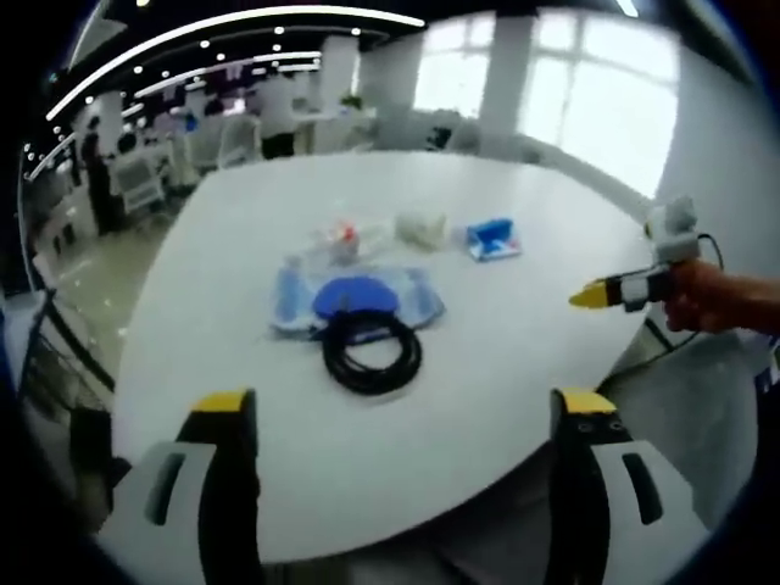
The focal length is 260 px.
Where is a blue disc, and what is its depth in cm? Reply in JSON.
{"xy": [354, 296], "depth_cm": 33.5}
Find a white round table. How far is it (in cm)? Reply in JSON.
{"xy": [512, 354], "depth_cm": 30.6}
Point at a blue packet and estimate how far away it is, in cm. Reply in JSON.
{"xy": [492, 239], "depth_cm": 49.9}
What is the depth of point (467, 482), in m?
0.18
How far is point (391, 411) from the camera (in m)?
0.24
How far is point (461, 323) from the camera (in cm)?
34.0
